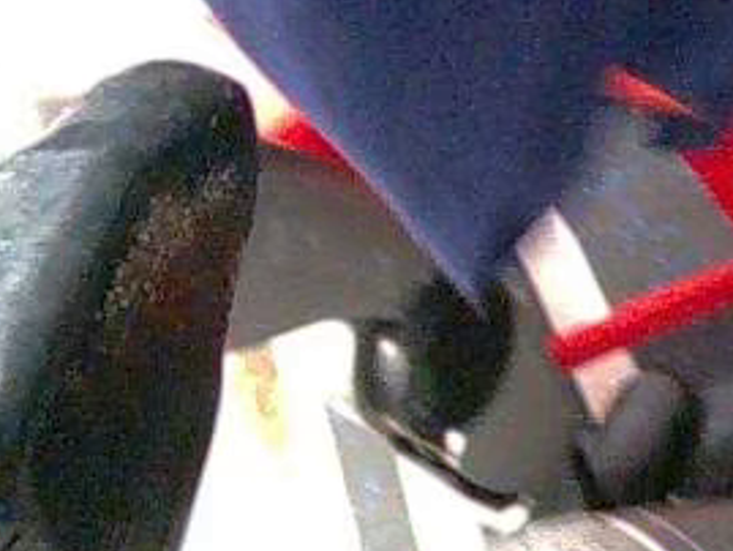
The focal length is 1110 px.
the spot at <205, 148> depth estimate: 0.086 metres
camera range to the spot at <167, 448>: 0.081 metres
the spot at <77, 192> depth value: 0.072 metres
